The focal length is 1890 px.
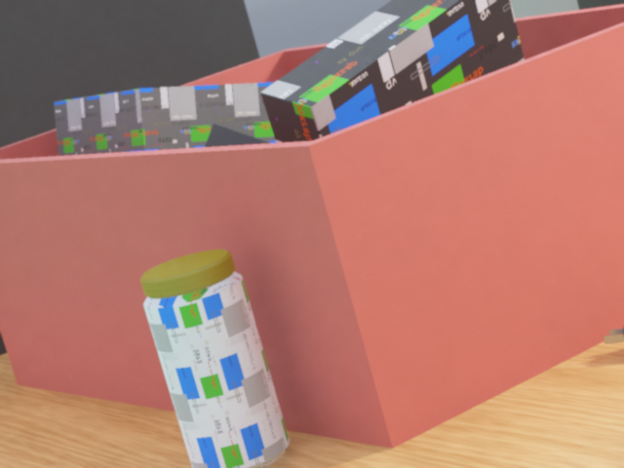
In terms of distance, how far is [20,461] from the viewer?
154.0cm

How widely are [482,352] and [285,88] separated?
0.256 m

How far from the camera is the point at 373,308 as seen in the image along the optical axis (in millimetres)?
1302

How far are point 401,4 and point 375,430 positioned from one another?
1.218ft

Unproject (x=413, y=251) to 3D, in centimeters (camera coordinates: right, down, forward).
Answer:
(7.1, 1.2, 132.1)

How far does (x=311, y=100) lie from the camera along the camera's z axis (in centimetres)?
141.2

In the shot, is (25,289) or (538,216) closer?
(538,216)

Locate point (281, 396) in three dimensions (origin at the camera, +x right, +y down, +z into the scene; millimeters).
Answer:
(-23, 121, 1412)

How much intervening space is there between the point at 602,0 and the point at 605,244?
0.728 m

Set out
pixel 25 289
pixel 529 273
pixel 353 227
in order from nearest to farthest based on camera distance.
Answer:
pixel 353 227 < pixel 529 273 < pixel 25 289

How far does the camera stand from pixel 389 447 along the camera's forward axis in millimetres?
1315

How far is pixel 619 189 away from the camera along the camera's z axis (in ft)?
4.695

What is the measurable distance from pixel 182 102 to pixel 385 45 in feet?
0.890

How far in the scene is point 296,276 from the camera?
1338 mm

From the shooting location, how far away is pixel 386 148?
130.7 centimetres

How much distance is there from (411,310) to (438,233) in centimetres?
5.9

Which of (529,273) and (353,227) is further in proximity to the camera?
(529,273)

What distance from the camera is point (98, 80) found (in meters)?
2.013

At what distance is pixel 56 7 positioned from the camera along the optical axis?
1.985m

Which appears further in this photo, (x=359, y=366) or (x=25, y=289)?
(x=25, y=289)

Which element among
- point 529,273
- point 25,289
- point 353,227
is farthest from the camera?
point 25,289

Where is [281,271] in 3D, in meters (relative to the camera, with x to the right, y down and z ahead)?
(-0.022, 0.027, 1.353)

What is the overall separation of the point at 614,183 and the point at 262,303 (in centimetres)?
28.2
